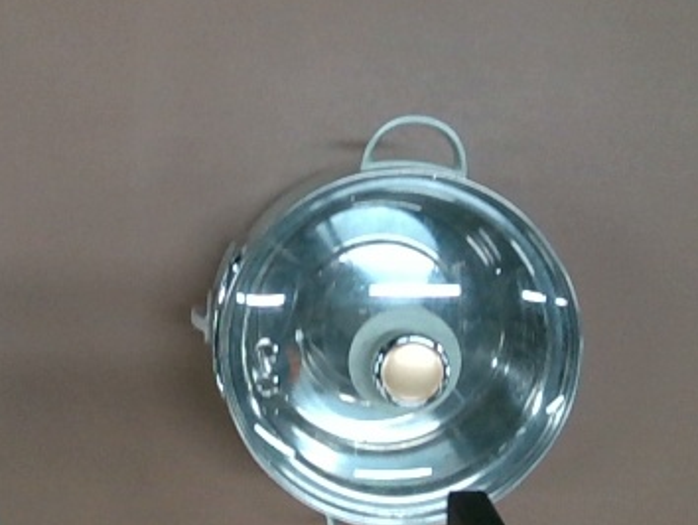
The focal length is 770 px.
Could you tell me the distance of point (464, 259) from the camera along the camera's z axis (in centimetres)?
57.1

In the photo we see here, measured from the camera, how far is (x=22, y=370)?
0.626 m

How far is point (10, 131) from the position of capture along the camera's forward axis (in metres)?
0.603

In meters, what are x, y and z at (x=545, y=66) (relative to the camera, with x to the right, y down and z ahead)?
(0.160, -0.162, 0.638)

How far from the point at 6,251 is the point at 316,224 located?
0.278 metres

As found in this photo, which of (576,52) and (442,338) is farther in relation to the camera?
(576,52)

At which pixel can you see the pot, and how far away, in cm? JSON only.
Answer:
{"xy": [397, 354], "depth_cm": 46.4}

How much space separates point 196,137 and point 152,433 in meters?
0.253

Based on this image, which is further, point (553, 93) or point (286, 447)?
point (553, 93)

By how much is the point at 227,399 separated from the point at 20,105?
0.997ft

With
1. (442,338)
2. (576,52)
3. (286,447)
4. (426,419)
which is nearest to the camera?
(442,338)

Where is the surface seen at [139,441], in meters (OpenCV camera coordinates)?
(-0.179, 0.152, 0.642)

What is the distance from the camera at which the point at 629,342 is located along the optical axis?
0.670m

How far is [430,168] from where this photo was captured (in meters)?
0.518

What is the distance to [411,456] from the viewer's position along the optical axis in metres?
0.584

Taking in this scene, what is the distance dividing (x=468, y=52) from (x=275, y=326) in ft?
0.914

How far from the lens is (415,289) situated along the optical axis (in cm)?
58.7

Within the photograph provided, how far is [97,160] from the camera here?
2.010 feet
